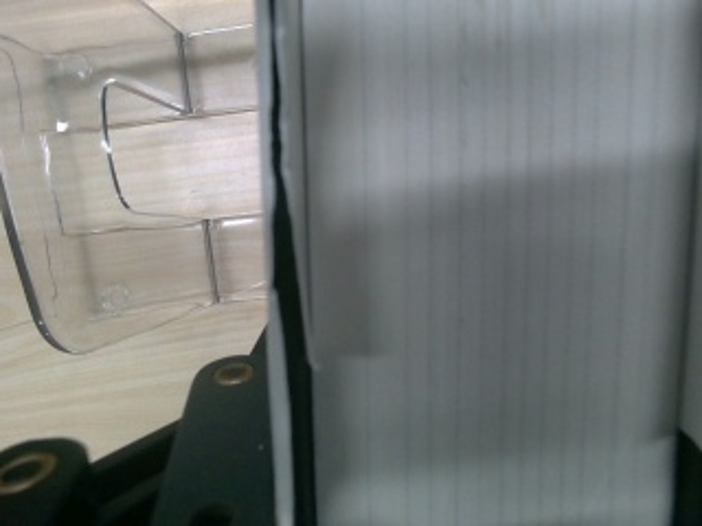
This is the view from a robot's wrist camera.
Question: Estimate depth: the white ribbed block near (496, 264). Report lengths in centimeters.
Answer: 5.6cm

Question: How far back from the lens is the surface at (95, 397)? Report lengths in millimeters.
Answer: 283mm

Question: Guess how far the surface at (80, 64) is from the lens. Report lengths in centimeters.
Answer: 26.1cm

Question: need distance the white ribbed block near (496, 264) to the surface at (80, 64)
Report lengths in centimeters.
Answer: 27.9cm

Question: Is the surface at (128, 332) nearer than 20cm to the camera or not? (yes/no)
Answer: no

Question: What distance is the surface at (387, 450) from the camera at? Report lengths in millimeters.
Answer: 61mm

